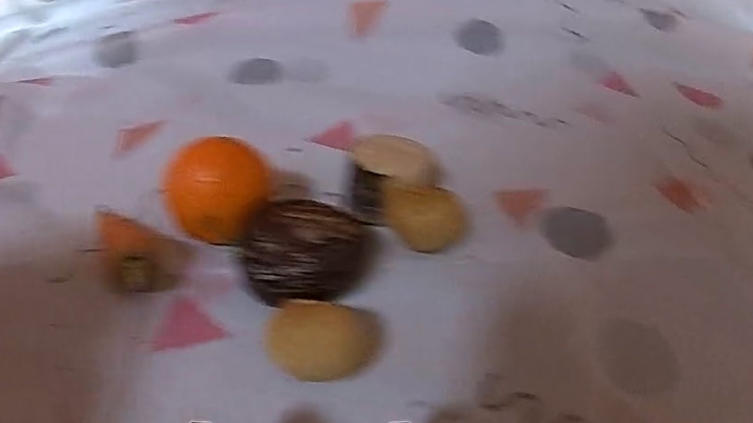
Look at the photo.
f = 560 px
From the middle of the image, which direction, right or left, should a sideways sweep go so that it meets the orange at <217, 181> on its way to the border?
left

If this photo were turned upside down, which would then appear lower in it: the dark brown round fruit at <302, 247> or the pale round fruit at <312, 341>?
the dark brown round fruit

After applying np.flipud to the image, which would appear lower, the dark brown round fruit at <302, 247> or the pale round fruit at <312, 341>?
the dark brown round fruit

